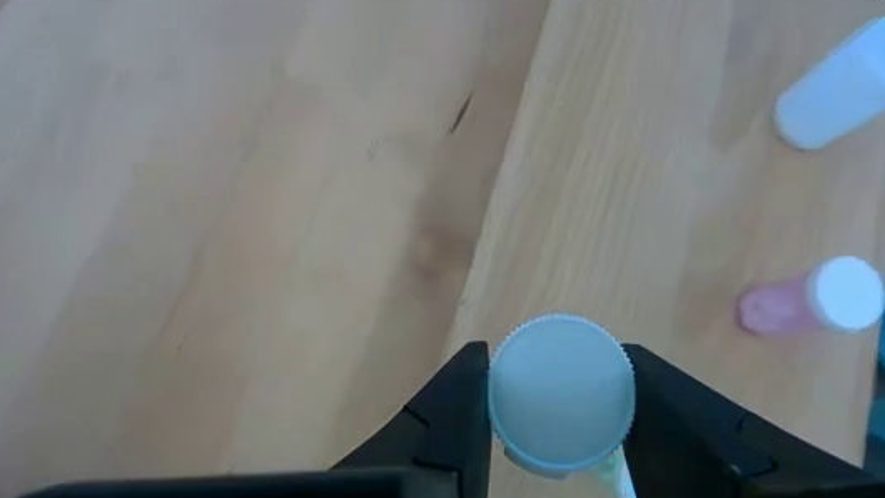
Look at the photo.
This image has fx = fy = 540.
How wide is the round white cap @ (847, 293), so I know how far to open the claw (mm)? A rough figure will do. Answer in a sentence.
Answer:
To grasp the round white cap @ (847, 293), the gripper must open about 27 mm.
